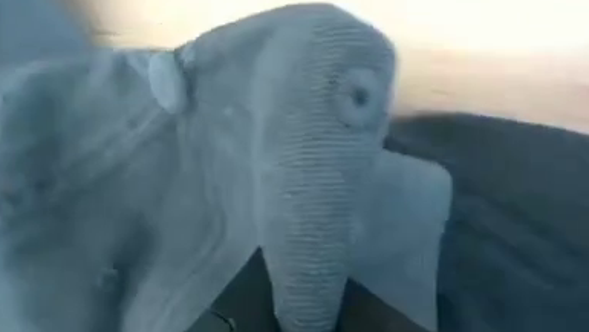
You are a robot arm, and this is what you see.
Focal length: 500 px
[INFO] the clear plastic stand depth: no clear plastic stand in this image
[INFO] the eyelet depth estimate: 8 cm
